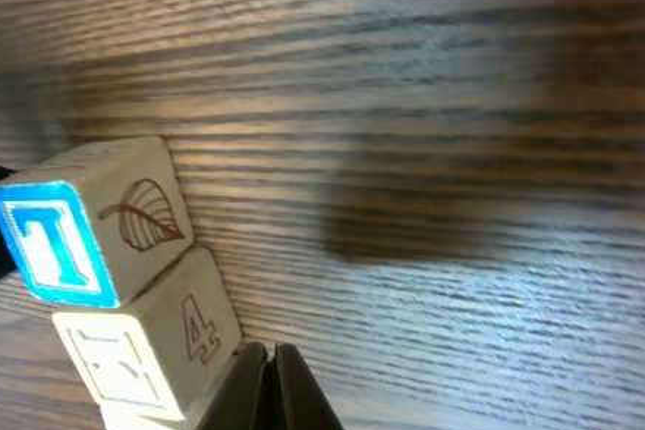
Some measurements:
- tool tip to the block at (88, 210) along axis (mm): 14
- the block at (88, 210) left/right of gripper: left
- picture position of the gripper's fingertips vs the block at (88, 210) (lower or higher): lower
